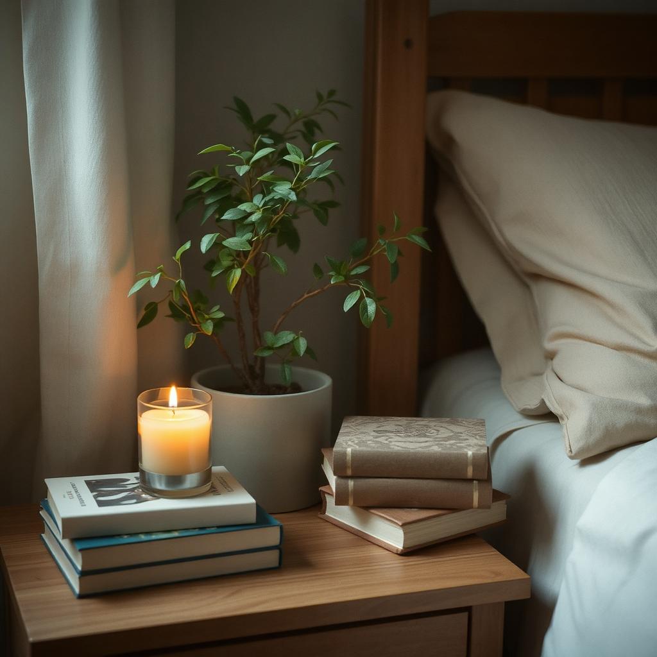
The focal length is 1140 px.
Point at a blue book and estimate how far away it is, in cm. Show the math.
Pixel: (156, 570)
Endpoints: (61, 570), (280, 564)
Span in the image = √((280 − 61)² + (570 − 564)²) = 219 px
Physical span ≈ 19.3 cm
Distance = focal length × physical span ÷ span in the image = 1140 × 19.3 ÷ 219 = 100.5 cm
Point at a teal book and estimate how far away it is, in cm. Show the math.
Pixel: (164, 543)
Endpoints: (61, 548), (280, 537)
Span in the image = √((280 − 61)² + (548 − 537)²) = 219 px
Physical span ≈ 19.3 cm
Distance = focal length × physical span ÷ span in the image = 1140 × 19.3 ÷ 219 = 100.5 cm
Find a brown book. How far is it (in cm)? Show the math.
Pixel: (411, 521)
Endpoints: (319, 516), (503, 521)
Span in the image = √((503 − 319)² + (521 − 516)²) = 184 px
Physical span ≈ 17.6 cm
Distance = focal length × physical span ÷ span in the image = 1140 × 17.6 ÷ 184 = 109.0 cm
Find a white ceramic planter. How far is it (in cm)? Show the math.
Pixel: (271, 435)
Endpoints: (226, 365), (311, 504)
Span in the image = √((311 − 226)² + (504 − 365)²) = 163 px
Physical span ≈ 16.8 cm
Distance = focal length × physical span ÷ span in the image = 1140 × 16.8 ÷ 163 = 117.5 cm
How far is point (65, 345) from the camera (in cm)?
117.3
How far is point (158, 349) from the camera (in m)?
1.258
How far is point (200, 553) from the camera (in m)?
1.007
